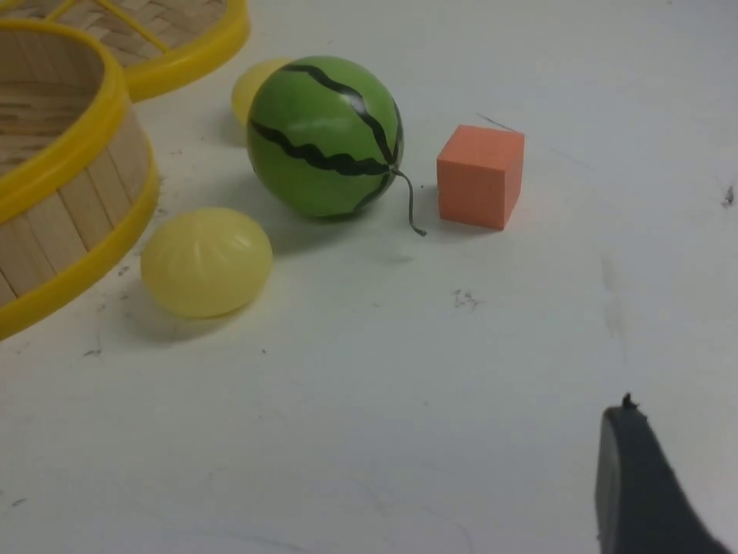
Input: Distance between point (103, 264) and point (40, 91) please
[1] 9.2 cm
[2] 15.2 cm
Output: 2
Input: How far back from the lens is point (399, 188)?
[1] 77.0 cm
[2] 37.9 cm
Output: 2
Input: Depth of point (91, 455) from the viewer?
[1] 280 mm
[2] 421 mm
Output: 1
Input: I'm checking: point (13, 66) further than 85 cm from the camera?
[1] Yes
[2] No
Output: 2
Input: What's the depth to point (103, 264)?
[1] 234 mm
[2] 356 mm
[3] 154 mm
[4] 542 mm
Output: 2
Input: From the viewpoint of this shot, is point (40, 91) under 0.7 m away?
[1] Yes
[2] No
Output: 1
